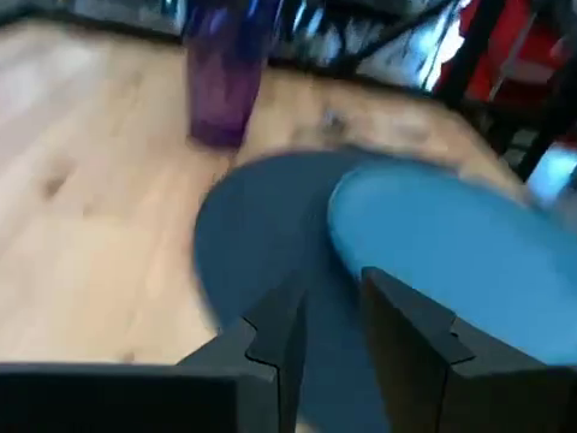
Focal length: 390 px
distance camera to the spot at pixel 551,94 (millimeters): 771
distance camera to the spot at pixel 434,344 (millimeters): 63
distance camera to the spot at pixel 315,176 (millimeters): 395
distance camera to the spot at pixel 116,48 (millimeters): 552
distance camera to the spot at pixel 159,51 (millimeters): 581
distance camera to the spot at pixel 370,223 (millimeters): 347
